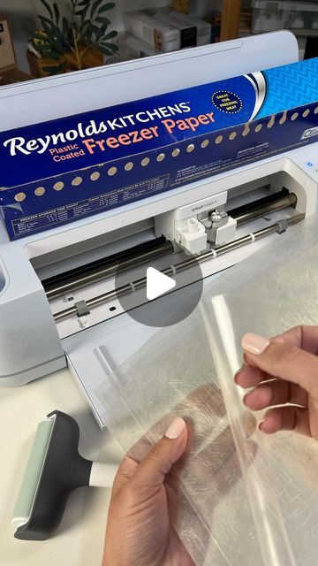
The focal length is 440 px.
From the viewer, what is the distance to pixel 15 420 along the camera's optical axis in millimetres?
602

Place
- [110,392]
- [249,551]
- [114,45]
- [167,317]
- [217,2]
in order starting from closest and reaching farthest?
[249,551], [110,392], [167,317], [114,45], [217,2]

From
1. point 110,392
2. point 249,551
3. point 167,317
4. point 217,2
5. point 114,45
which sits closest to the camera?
point 249,551

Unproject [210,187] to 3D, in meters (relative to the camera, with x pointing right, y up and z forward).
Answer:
(0.08, 0.15, 0.68)

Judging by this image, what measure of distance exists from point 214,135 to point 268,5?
0.83 meters

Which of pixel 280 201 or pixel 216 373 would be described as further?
pixel 280 201

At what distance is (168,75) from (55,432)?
0.57 m

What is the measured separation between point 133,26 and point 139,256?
36.7 inches

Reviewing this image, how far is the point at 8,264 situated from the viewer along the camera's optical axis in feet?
1.82

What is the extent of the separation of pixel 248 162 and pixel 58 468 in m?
0.53

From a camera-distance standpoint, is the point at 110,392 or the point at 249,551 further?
the point at 110,392

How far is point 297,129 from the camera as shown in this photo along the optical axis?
72 cm

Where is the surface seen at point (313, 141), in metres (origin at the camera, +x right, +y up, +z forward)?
(0.27, 0.25, 0.76)

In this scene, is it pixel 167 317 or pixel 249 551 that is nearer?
pixel 249 551

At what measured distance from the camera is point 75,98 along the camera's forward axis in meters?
0.65

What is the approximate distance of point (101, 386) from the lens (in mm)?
583

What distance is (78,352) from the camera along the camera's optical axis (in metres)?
0.63

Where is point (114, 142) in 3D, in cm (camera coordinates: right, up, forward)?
(-6, 19, 59)

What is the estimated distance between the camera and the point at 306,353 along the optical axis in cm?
38

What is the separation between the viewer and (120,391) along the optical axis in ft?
1.84

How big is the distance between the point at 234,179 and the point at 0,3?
3.01 feet

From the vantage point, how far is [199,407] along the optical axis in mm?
541

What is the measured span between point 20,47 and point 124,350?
1.08 m
